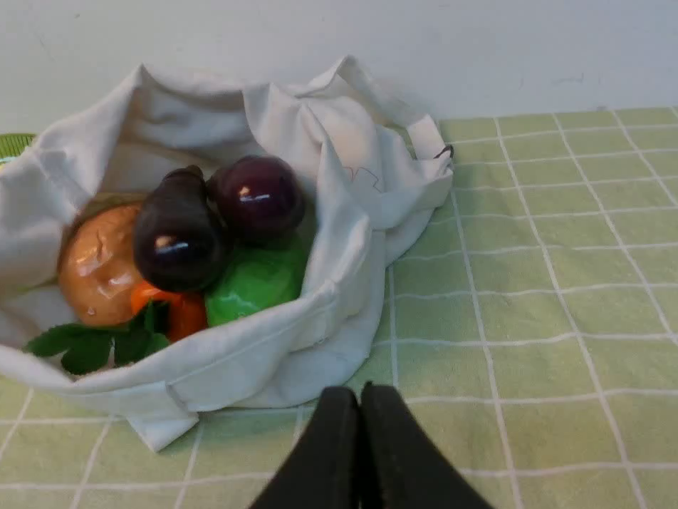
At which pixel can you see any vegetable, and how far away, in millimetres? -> 179,229, 292 mm
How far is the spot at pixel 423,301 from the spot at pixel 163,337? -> 157 mm.
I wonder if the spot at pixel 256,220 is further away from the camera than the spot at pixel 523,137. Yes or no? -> No.
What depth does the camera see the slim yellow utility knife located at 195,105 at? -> I don't see a slim yellow utility knife.
